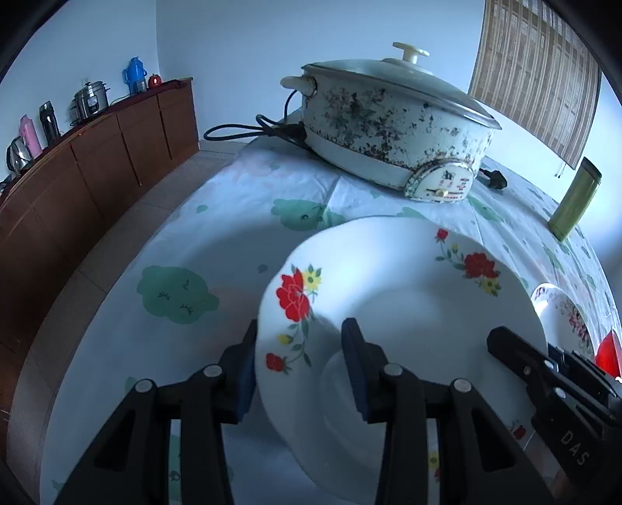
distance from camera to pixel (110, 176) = 115.1 cm.
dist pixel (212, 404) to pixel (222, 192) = 21.1 cm.
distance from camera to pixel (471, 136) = 17.4 cm.
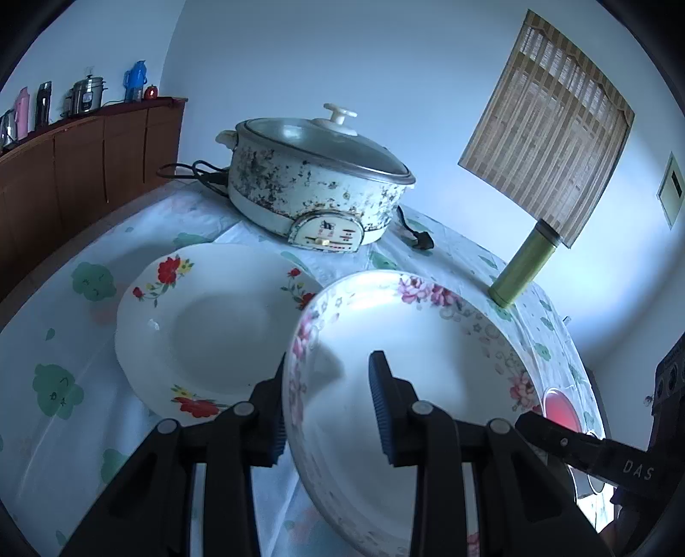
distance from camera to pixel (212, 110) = 151.1 cm.
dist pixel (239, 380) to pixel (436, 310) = 15.1 cm.
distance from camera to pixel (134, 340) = 13.9 cm.
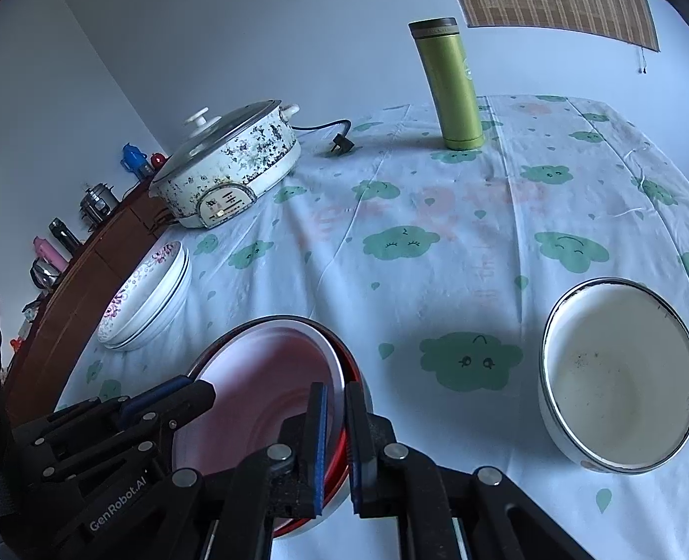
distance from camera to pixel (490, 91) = 128.7 cm.
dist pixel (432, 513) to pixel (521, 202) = 29.0 cm.
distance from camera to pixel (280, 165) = 46.9 cm.
